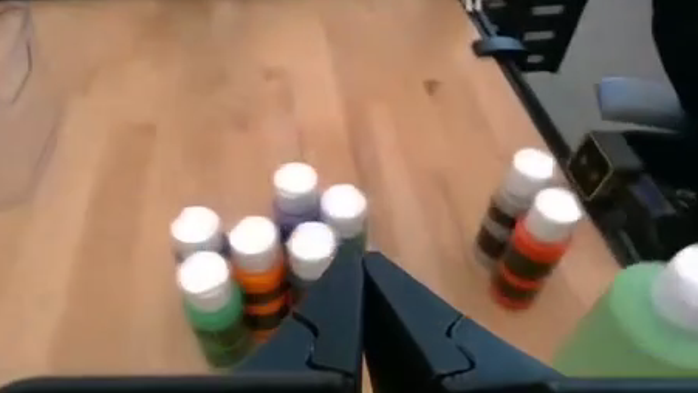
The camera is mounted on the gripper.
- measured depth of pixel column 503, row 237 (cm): 36.0
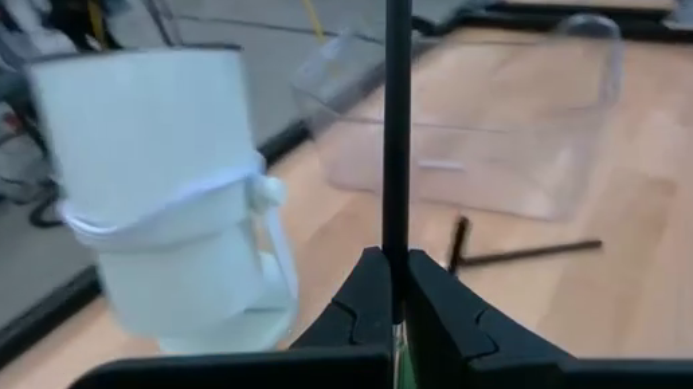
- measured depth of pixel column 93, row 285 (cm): 35.8
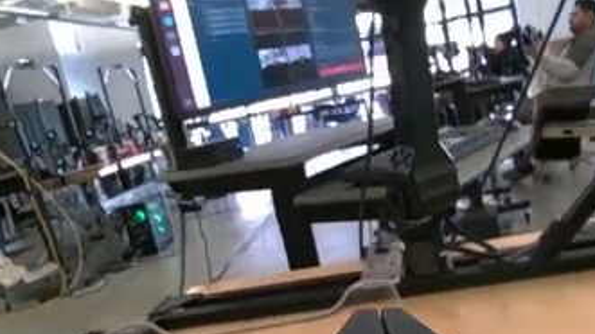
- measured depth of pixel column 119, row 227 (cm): 473.3
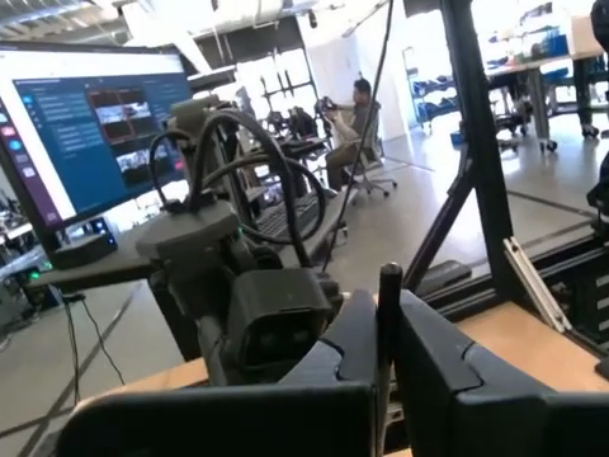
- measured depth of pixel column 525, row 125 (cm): 500.3
